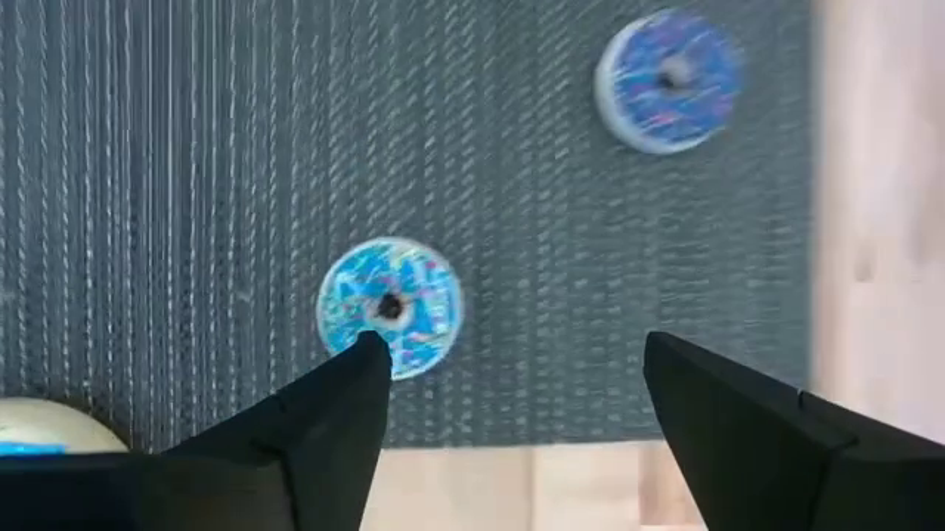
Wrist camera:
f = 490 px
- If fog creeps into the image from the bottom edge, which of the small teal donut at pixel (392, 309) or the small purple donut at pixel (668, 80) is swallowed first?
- The small teal donut.
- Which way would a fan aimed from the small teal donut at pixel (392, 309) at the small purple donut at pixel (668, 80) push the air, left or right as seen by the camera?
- Right.
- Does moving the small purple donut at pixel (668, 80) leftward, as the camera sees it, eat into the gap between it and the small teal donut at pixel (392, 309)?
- Yes.
